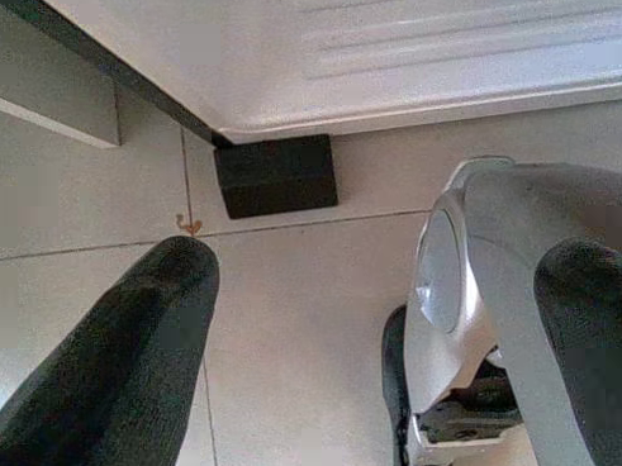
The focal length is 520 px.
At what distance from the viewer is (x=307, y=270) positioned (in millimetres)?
594

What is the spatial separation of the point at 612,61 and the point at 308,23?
0.996 ft

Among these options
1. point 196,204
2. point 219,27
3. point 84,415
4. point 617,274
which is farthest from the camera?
point 196,204

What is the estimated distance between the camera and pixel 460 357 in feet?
0.847

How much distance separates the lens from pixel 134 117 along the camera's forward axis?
0.625 metres

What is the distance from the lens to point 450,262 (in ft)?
0.834

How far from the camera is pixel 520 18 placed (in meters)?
0.489

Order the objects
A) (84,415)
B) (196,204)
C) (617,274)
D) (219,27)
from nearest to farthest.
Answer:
(84,415) < (617,274) < (219,27) < (196,204)

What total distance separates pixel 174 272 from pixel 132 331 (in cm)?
1.7

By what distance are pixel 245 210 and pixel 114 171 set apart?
16.1 cm

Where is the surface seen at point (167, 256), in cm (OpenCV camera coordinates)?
(-2.5, 0.4, 9.1)

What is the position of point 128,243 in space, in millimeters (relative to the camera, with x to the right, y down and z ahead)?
(-212, 13, 617)

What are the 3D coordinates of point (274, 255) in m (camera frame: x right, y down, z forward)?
(-0.041, 0.026, 0.600)

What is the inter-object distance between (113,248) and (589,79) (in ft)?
1.804

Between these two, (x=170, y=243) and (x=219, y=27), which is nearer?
(x=170, y=243)

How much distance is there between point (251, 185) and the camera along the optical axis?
566 mm

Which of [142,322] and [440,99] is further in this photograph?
[440,99]

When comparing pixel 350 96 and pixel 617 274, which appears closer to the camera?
pixel 617 274

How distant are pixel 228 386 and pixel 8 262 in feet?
0.987

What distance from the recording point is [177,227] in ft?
2.009

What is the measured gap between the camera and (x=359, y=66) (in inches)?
20.33

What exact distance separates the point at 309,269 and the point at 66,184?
0.305 m

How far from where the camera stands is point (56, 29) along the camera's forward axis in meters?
0.273
